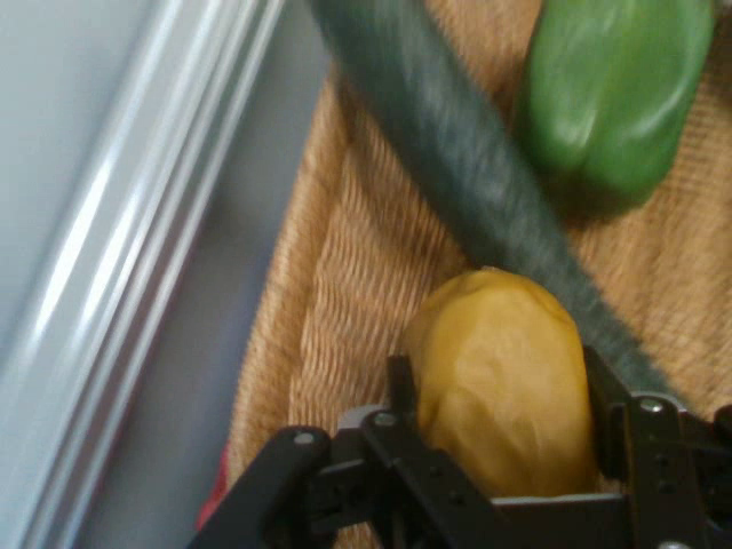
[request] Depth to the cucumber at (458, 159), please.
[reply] 228 mm
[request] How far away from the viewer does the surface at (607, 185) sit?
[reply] 245 mm
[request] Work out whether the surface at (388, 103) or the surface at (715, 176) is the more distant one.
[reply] the surface at (715, 176)
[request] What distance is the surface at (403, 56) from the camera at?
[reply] 223 mm
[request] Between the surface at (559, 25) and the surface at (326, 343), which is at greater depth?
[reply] the surface at (326, 343)
